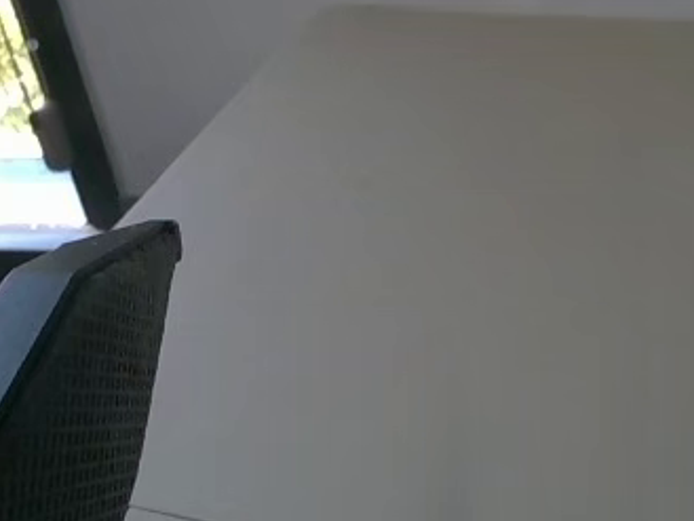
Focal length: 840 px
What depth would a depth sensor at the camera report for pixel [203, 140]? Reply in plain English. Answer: I'd say 20.7 in.
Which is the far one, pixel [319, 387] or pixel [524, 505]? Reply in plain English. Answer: The more distant is pixel [319, 387].
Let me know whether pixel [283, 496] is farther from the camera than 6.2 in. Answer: yes
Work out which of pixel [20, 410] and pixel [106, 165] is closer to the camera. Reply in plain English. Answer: The closer one is pixel [20, 410].
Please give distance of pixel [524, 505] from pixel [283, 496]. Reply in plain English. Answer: Roughly 2.9 in.
